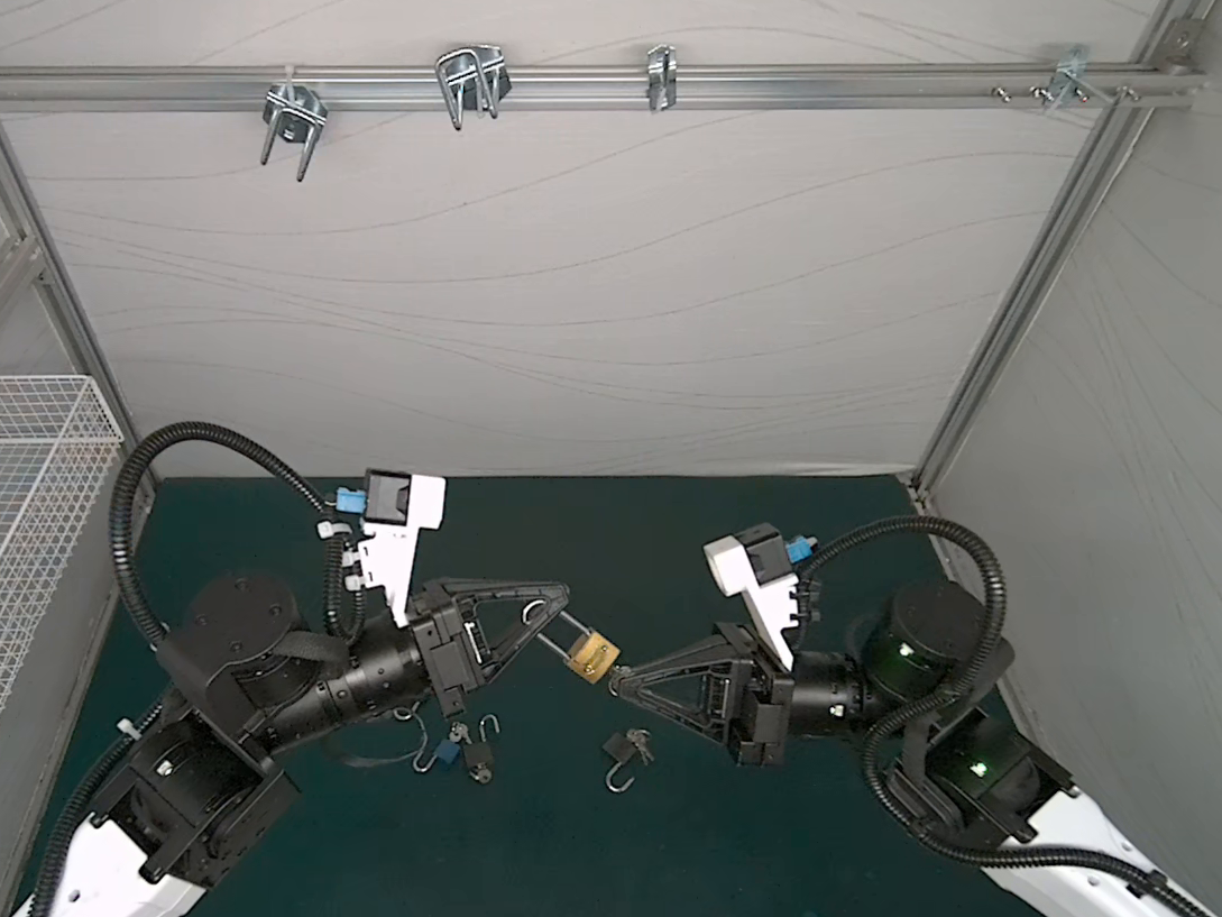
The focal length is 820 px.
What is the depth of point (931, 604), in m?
0.495
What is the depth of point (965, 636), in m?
0.482
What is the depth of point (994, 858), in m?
0.496
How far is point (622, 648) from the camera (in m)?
0.550
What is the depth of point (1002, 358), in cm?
108.8
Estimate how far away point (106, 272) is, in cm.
100.8
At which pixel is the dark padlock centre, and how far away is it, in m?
(480, 768), 0.942 m
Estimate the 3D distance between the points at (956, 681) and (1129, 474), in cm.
60.7
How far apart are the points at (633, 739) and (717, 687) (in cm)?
43.2
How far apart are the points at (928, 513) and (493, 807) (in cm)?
83.2
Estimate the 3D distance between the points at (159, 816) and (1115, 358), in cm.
104.3
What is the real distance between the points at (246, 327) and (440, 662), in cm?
75.6
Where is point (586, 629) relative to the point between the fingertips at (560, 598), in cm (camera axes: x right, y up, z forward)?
1.8, -2.1, 1.1
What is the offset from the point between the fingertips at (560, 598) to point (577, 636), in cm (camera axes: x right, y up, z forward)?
1.2, -2.6, 1.4
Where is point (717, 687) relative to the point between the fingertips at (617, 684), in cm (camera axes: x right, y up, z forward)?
6.5, 0.0, -1.4
